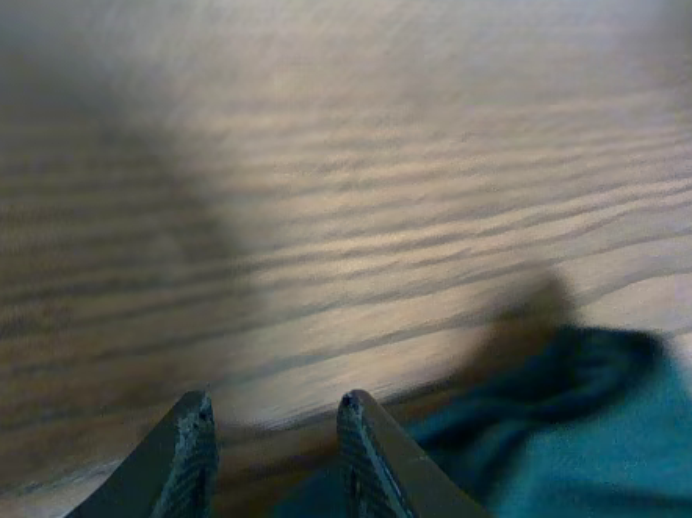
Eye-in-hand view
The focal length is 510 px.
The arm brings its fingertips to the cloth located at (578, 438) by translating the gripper eight centimetres to the right, three centimetres down and three centimetres forward.
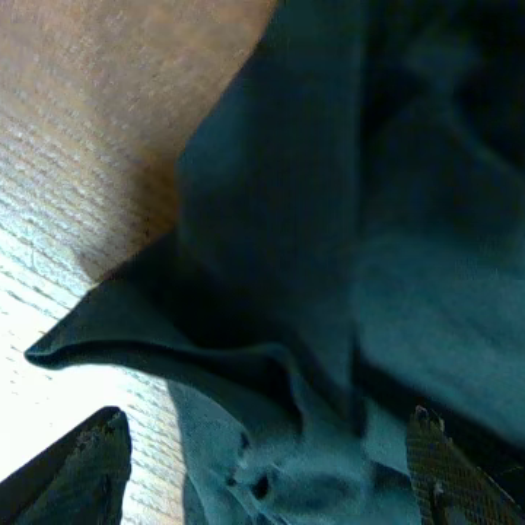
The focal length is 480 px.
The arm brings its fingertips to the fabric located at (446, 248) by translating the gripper six centimetres to the right, one centimetre up and seven centimetres forward.
